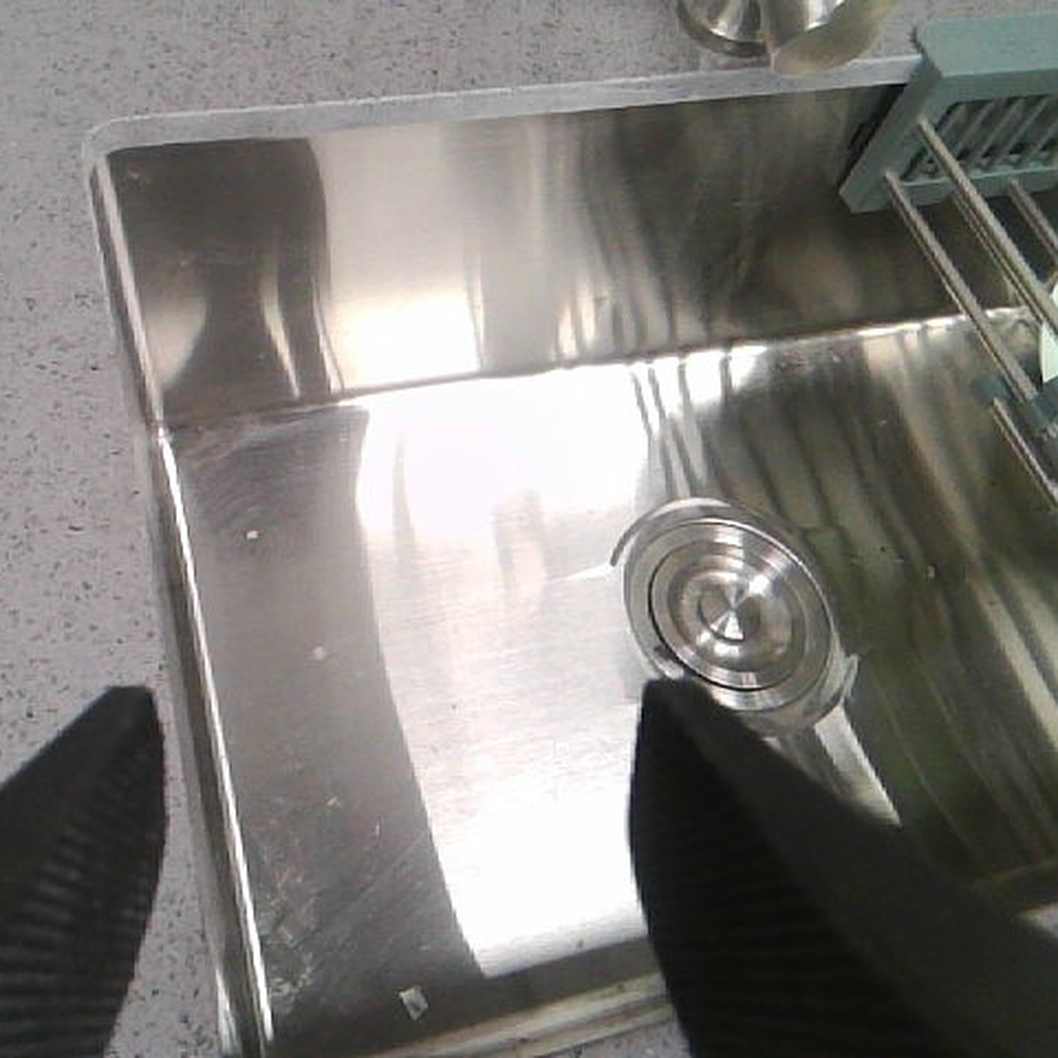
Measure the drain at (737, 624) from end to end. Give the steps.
True span ≈ 13.4 cm
Endpoints: (661, 509), (804, 724)
Apparent span = √((804 − 661)² + (724 − 509)²) = 258 px
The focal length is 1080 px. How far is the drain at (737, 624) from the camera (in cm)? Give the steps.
Depth = focal length × true span ÷ apparent span = 1080 × 13.4 ÷ 258 = 56.1 cm
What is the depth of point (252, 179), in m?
0.456
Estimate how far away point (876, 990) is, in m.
0.065
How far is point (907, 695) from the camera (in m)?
0.574
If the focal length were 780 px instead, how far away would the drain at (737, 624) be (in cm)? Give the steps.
Depth = focal length × true span ÷ apparent span = 780 × 13.4 ÷ 258 = 40.5 cm
